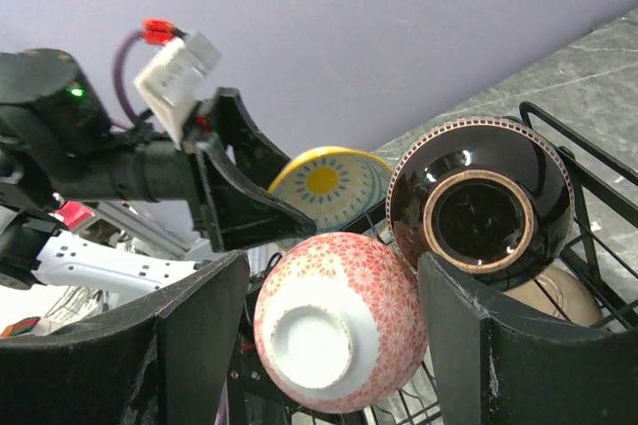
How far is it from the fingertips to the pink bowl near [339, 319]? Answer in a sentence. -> From the fingertips, the distance to the pink bowl near [339, 319] comes to 66 millimetres.
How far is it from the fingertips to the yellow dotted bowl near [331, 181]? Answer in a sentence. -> From the fingertips, the distance to the yellow dotted bowl near [331, 181] comes to 209 millimetres.
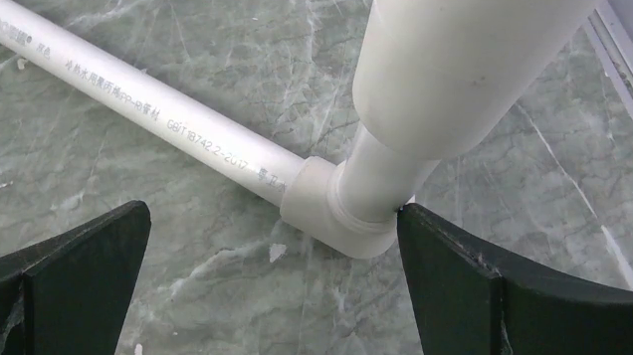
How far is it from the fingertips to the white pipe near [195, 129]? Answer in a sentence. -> From the fingertips, the distance to the white pipe near [195, 129] comes to 72 millimetres.
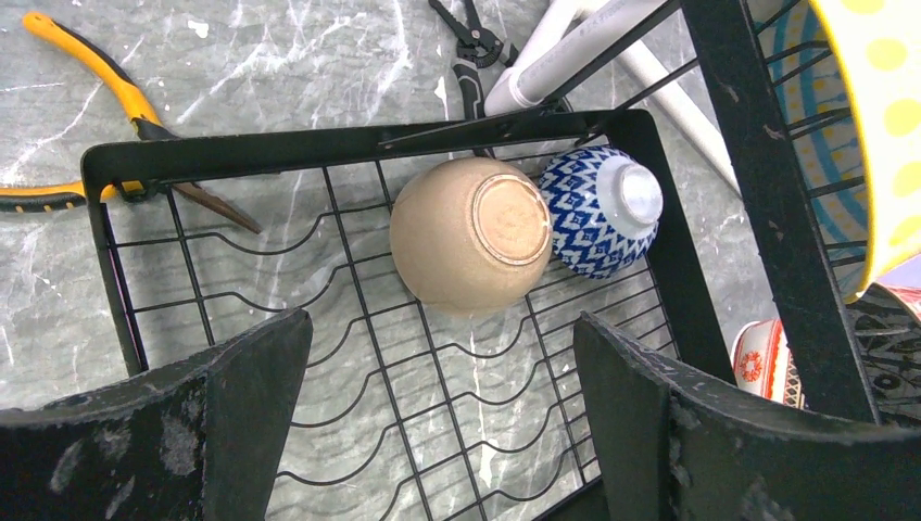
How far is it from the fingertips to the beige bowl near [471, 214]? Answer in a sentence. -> From the fingertips, the distance to the beige bowl near [471, 214] comes to 137 millimetres.
